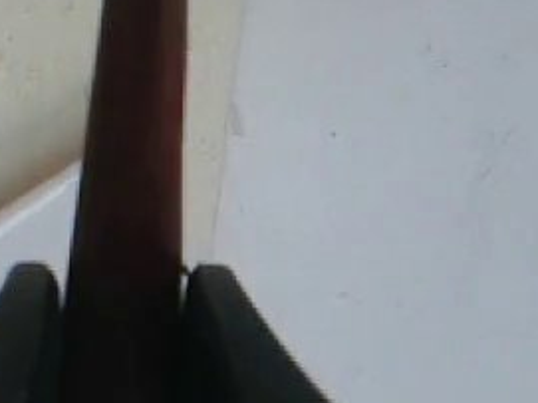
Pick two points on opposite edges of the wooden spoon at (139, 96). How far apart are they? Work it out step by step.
True size ≈ 1.1 cm
Endpoints: (93, 93), (184, 99)
Size in pixels = √((184 - 93)² + (99 - 93)²) = 91 px
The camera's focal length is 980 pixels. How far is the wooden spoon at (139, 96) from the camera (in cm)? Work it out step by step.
Depth = focal length × true size / size in pixels = 980 × 1.1 / 91 = 11.8 cm
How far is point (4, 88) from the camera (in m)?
0.40
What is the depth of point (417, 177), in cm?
52.0
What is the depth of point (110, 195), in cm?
11.1
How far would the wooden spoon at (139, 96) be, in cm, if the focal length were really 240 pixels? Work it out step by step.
Depth = focal length × true size / size in pixels = 240 × 1.1 / 91 = 2.9 cm
